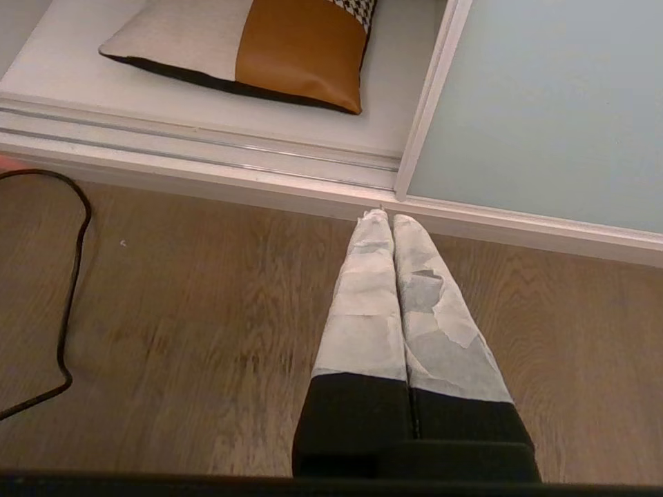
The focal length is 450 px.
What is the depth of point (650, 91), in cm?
51.9
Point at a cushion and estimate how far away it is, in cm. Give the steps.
Location: (266, 49)
Edges: (125, 25), (362, 56)
Size in the image = sqrt((362 - 125)^2 + (56 - 25)^2) = 239 px
Physical size ≈ 39.6 cm
Distance = focal length * physical size / size in the image = 450 * 39.6 / 239 = 74.6 cm
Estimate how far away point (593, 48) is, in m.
0.48
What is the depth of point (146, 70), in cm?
76.2
